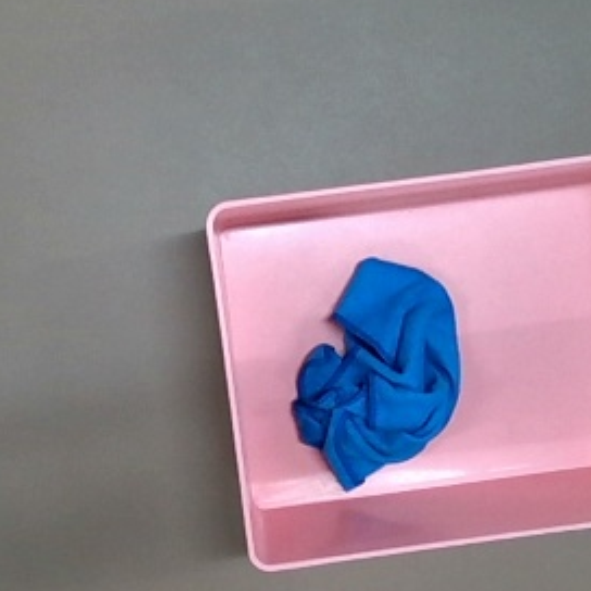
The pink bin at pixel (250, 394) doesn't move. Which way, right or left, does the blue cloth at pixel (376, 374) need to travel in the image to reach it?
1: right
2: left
2: left
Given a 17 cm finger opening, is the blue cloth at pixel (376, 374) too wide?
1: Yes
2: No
2: No
